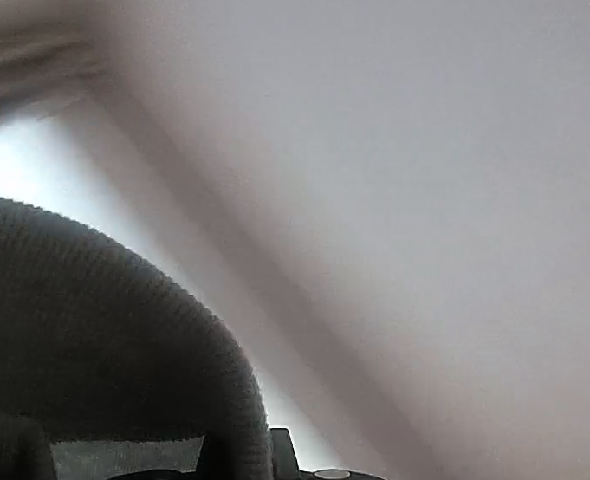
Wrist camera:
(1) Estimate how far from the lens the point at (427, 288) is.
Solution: 202.4 cm.
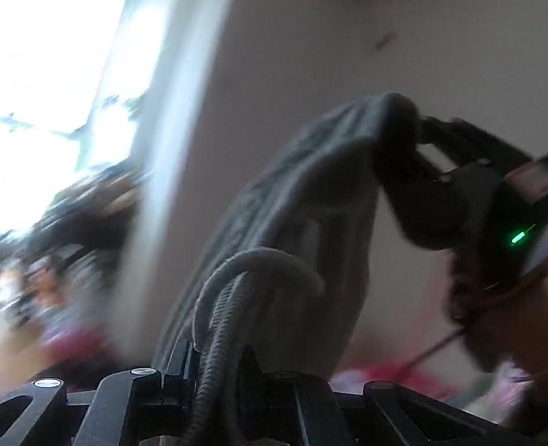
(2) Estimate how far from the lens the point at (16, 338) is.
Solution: 203.2 cm.
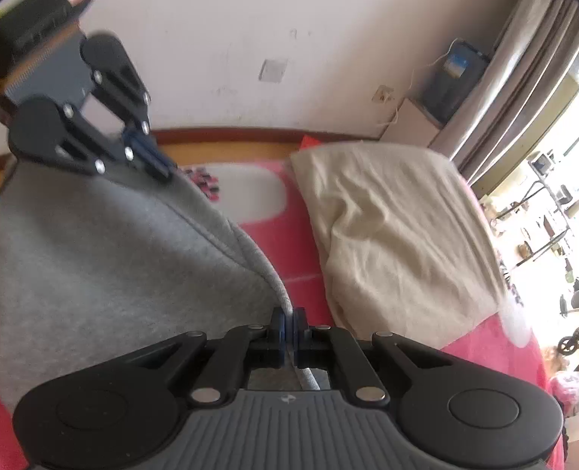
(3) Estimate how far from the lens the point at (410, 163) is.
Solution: 28.6 cm.
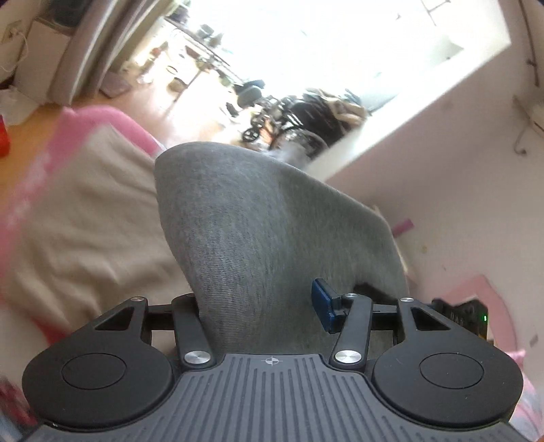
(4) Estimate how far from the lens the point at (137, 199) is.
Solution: 28.7 cm.
